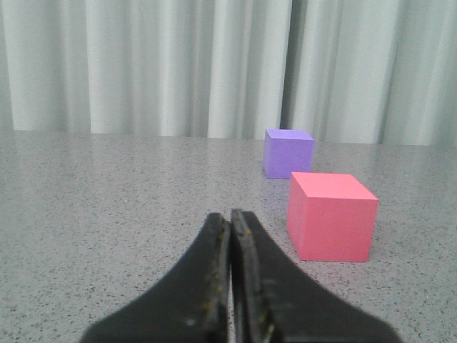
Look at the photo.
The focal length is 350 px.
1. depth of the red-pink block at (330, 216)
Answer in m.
0.297
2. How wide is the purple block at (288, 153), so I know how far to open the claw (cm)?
7.2
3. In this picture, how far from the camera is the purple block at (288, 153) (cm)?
49.5
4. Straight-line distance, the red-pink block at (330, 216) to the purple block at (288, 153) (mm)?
205
